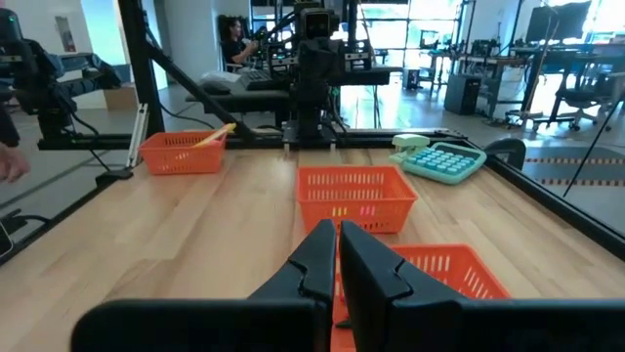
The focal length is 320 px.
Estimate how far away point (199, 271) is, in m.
0.35
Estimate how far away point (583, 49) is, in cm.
352.5
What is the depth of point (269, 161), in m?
0.67
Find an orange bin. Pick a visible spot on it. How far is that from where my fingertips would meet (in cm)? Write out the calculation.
Where the fingertips would meet: at (341, 233), depth ~ 10.9 cm
Orange bin: at (172, 156), depth ~ 59.1 cm
Ahead = object depth - fingertip depth = 59.1 - 10.9 = 48.2 cm
Right of the fingertips ~ -26.7 cm
Down from the fingertips ~ -5.9 cm
Distance = sqrt(ahead**2 + right**2 + down**2) = sqrt(48.2**2 + (-26.7)**2 + (-5.9)**2) = 55.4 cm
